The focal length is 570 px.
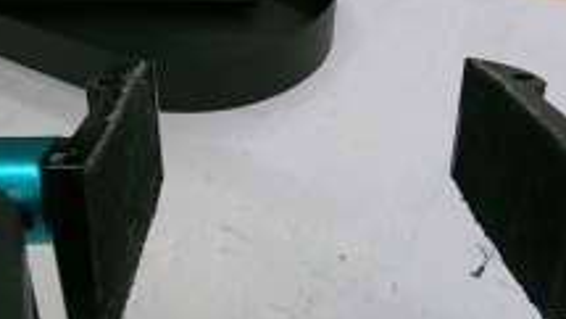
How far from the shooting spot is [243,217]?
0.223m

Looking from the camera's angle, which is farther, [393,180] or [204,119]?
[204,119]

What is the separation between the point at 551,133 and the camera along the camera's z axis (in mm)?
85

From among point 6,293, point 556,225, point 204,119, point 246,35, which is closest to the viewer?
point 6,293

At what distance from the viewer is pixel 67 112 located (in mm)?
270

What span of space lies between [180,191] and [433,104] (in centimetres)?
13.0

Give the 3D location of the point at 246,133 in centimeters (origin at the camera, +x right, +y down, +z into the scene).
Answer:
(-1.7, -1.2, 26.1)

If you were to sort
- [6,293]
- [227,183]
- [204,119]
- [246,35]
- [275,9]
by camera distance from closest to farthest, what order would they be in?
[6,293] → [227,183] → [204,119] → [246,35] → [275,9]

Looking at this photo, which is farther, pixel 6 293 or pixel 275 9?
pixel 275 9

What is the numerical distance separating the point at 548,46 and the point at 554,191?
10.56 inches

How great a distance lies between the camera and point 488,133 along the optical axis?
106mm

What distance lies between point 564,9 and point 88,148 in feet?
1.146

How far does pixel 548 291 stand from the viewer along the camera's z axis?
0.088 m

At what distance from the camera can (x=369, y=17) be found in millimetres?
343

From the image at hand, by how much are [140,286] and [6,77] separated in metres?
0.157

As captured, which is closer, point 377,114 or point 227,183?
point 227,183

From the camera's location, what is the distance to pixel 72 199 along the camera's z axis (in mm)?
78

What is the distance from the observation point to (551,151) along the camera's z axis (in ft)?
0.279

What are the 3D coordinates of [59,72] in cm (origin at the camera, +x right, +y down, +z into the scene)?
(-11.3, -4.4, 28.4)

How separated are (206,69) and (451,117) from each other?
117 millimetres

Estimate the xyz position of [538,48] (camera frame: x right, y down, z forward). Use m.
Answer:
(0.141, -0.061, 0.319)

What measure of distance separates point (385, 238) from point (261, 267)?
4.8cm

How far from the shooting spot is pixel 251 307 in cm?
19.4
